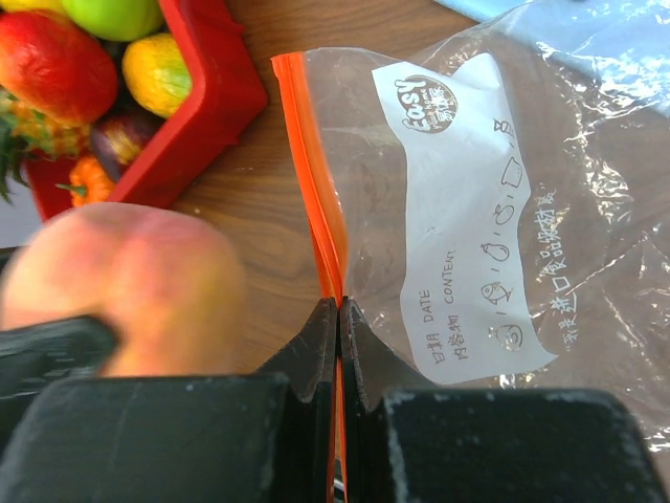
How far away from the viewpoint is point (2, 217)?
532 mm

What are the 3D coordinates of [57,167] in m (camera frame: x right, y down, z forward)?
(-0.296, -0.094, 0.420)

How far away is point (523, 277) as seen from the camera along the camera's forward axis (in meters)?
0.233

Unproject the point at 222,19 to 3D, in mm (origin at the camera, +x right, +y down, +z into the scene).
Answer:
(-88, -174, 297)

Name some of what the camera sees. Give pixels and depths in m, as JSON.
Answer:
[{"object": "orange-red zipper strip", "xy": [314, 178], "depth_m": 0.143}]

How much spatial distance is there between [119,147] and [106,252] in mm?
245

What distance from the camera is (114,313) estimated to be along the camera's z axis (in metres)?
0.118

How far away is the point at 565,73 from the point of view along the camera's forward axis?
20.5 centimetres

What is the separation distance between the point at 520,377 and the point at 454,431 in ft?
0.758

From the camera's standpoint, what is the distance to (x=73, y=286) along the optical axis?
0.118 metres

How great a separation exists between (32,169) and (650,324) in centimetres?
52.7

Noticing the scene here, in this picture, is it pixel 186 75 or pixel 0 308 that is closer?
pixel 0 308

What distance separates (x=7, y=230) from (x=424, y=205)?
57.5 cm

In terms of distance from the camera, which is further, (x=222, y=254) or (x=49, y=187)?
(x=49, y=187)

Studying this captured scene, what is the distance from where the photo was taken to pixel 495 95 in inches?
8.81

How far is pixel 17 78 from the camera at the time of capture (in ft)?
0.880

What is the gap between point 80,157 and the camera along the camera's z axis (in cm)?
40.0

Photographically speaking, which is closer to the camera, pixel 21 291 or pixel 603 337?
pixel 21 291
